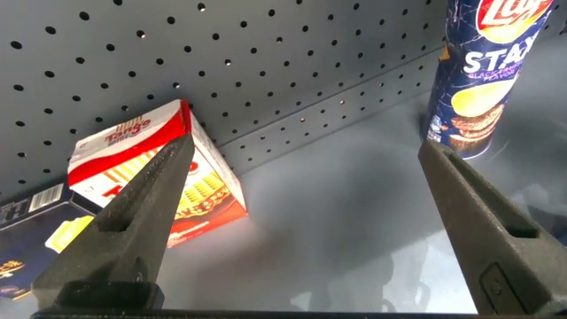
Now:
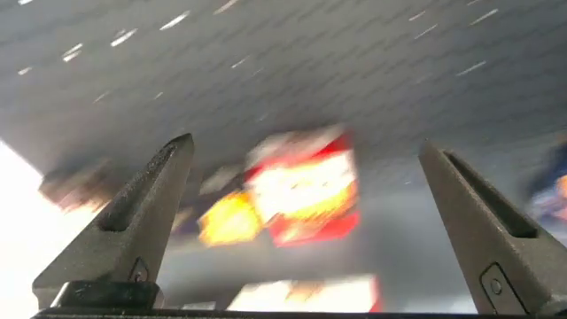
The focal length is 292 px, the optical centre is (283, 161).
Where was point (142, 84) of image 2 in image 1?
out of view
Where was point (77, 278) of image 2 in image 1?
on the gripper
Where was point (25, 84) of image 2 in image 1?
out of view
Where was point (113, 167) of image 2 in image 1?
out of view
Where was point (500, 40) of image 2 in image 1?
out of view
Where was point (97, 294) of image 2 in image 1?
on the gripper
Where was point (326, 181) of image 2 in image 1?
hidden
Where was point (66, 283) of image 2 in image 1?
on the gripper
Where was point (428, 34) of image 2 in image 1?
out of view
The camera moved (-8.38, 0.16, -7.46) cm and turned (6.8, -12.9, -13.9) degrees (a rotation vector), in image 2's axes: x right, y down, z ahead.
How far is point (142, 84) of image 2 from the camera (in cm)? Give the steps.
Match in image 1: out of view, so can't triangulate
Depth by eye ≈ 33.3 cm
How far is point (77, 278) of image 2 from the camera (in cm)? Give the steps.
Match in image 1: it moves with the camera, so can't triangulate
Depth by eye ≈ 6.4 cm
